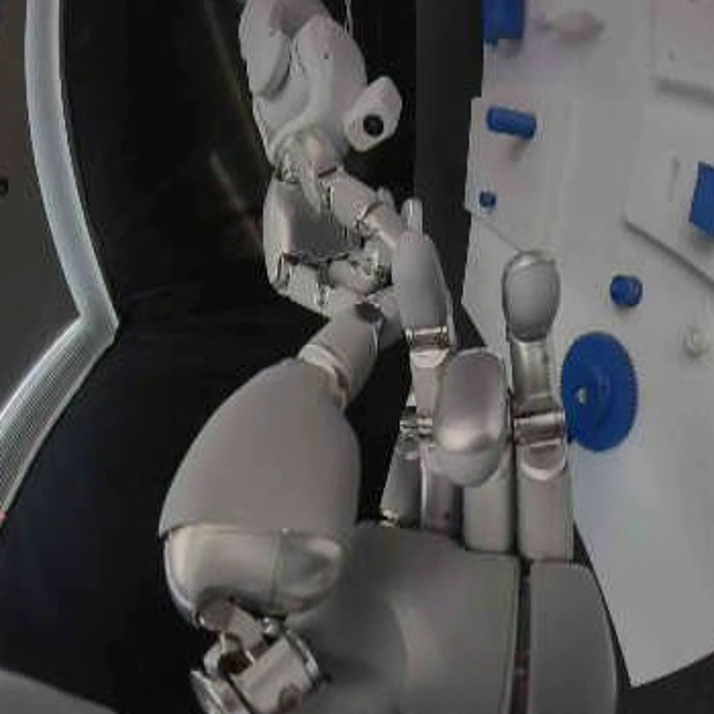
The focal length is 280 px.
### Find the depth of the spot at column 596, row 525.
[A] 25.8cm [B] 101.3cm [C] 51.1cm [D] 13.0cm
D

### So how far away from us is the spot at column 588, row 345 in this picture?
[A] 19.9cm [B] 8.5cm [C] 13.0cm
C

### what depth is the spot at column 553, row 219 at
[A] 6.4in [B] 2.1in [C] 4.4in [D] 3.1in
A

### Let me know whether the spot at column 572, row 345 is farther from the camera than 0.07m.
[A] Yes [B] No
A

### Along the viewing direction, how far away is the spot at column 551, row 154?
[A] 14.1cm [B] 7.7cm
A

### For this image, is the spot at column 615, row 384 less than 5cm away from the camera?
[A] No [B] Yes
A

